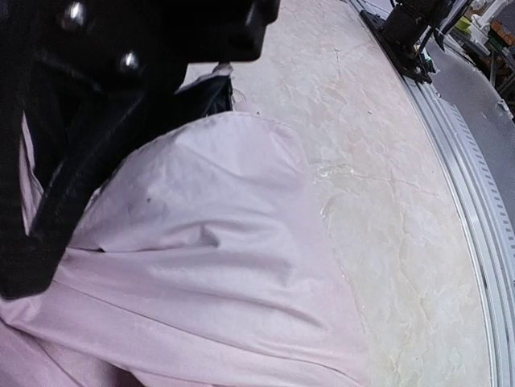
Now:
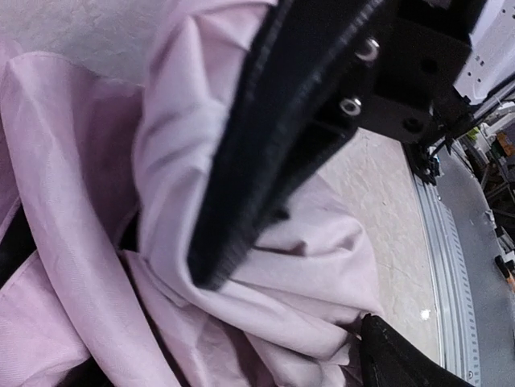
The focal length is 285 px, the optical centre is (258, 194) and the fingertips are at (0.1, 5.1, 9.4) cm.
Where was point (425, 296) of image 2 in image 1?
[442, 204]
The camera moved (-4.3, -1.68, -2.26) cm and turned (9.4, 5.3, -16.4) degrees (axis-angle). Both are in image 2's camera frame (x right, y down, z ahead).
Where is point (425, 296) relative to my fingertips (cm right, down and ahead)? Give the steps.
Same point in image 1: (442, 204)
Lens distortion: too large to triangulate
Depth ≈ 25.4 cm
Right of the camera ≈ 17.8 cm
Down from the camera ≈ 10.9 cm
Offset = (right, down, depth) - fingertips = (17.8, 10.9, 25.4) - (0.1, 5.1, 9.4) = (17.7, 5.8, 16.0) cm
Between the fingers? no
